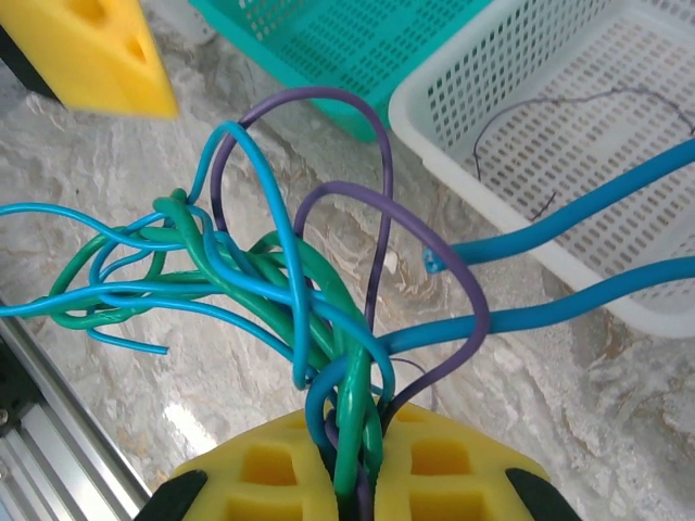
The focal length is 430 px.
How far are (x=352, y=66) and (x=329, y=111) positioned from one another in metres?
0.17

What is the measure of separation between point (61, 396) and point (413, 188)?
0.40 metres

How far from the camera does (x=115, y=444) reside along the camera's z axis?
1.252 ft

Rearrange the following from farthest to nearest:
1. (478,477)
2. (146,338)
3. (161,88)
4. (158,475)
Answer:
1. (146,338)
2. (158,475)
3. (161,88)
4. (478,477)

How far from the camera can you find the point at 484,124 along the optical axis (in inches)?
16.31

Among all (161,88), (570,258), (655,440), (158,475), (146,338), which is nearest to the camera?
(161,88)

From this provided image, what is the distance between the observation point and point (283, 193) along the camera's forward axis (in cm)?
43.9

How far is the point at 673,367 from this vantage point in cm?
32.9

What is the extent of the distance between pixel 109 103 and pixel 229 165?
332 mm

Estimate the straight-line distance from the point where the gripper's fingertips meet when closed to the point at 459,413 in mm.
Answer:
280

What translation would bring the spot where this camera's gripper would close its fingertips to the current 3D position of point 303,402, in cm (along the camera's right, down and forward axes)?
(-4.0, 8.7, 27.4)

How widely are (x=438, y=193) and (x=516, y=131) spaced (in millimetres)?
98

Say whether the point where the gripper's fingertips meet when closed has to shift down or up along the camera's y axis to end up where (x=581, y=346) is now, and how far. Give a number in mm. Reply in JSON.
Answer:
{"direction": "down", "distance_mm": 35}

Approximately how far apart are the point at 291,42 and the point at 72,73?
0.42 meters

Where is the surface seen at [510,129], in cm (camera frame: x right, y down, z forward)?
(15.8, -12.9, 41.3)

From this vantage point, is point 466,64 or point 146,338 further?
point 146,338

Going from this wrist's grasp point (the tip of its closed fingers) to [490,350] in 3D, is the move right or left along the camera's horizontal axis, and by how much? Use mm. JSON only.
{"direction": "right", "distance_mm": 118}

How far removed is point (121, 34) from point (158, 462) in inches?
14.34

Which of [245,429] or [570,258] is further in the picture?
[245,429]

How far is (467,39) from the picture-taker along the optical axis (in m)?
0.34

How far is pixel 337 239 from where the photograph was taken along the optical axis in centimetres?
41.3

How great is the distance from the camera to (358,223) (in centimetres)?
41.5

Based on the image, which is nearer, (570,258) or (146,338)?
(570,258)

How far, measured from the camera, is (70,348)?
0.42m

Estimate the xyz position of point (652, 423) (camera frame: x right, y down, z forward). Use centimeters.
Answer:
(23.0, 12.4, 31.9)

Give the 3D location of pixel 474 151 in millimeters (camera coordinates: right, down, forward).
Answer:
(122, -107, 412)

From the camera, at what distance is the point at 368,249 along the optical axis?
0.40 metres
